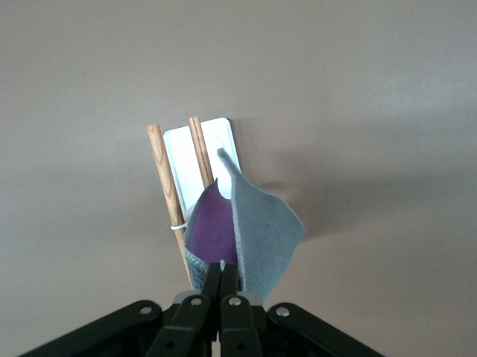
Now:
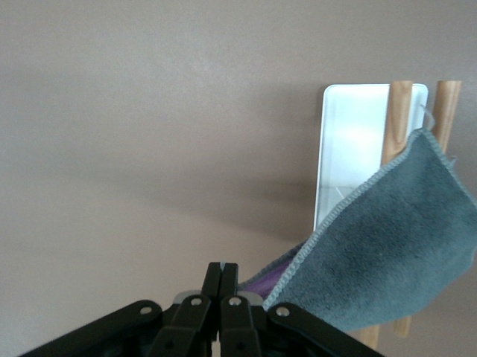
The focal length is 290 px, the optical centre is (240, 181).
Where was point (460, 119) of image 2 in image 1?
[260, 134]
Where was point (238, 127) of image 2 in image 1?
[118, 174]
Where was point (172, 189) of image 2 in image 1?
[85, 229]
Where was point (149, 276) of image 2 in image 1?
[84, 304]
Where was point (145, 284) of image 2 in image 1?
[83, 312]
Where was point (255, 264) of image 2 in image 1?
[158, 276]
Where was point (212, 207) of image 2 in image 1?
[115, 237]
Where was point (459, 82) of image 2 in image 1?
[197, 117]
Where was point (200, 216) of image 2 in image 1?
[110, 246]
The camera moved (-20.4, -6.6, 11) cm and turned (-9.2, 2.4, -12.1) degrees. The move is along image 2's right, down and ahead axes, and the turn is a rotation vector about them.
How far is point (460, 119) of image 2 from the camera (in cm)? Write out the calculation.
Same point in image 1: (260, 134)
Lens distortion: small
Without the rotation = (260, 134) rotated by (9.2, -2.4, 12.1) degrees = (263, 89)
Parallax in x = 263 - 460 = -197 px
Pixels from centre = 263 - 240 = 23 px
Depth = (focal length * move right - pixels from centre * move ahead) / parallax = (290 * (-20.4) - 23 * 11) / (-197) = (-5916 - 253) / (-197) = -6169 / (-197) = 31.3 cm
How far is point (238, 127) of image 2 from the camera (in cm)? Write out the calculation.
Same point in image 1: (118, 174)
Lens distortion: small
Without the rotation = (118, 174) rotated by (9.2, -2.4, 12.1) degrees = (110, 98)
Parallax in x = 110 - 238 = -128 px
Pixels from centre = 110 - 240 = -130 px
Depth = (focal length * move right - pixels from centre * move ahead) / parallax = (290 * (-20.4) - (-130) * 11) / (-128) = (-5916 - (-1430)) / (-128) = -4486 / (-128) = 35.0 cm
